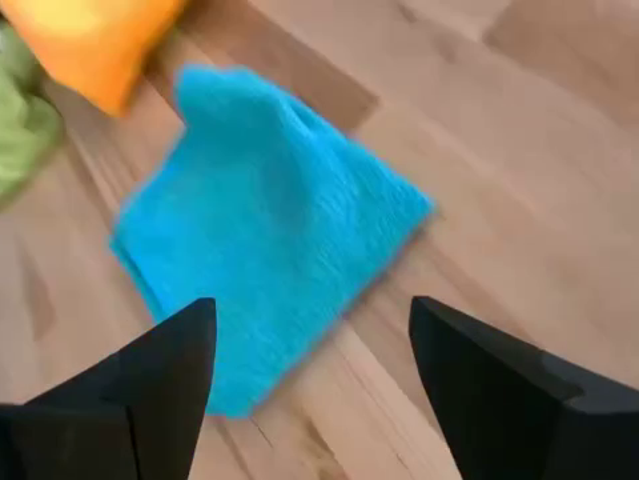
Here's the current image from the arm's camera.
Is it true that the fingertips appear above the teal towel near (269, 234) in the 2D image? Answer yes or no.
No.

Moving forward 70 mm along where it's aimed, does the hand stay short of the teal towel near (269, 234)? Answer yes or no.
Yes

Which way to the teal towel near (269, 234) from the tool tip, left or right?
With the gripper as reference, the teal towel near (269, 234) sits to the left.

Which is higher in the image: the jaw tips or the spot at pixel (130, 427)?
The jaw tips are higher in the image.

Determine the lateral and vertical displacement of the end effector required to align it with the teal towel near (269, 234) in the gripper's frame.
In the gripper's own frame, pointing the fingers straight at the teal towel near (269, 234) calls for a shift of 15 mm to the left and 21 mm down.

